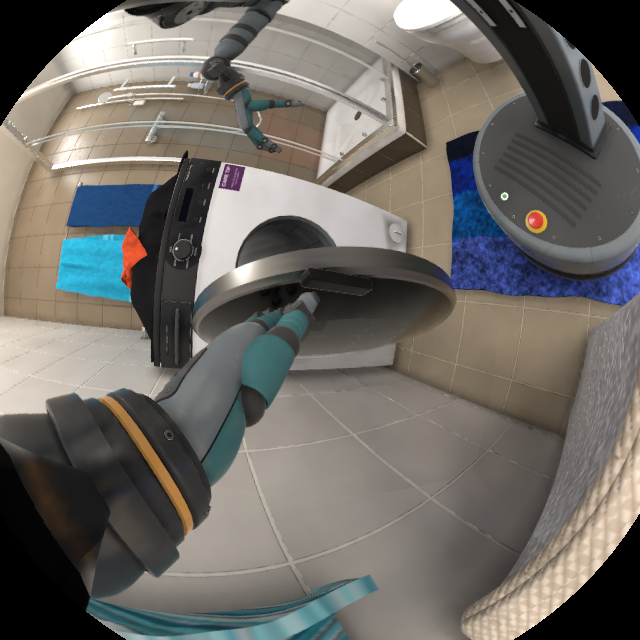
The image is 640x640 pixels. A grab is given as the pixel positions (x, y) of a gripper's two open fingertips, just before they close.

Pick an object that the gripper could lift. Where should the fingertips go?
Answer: [[524, 225], [547, 215]]

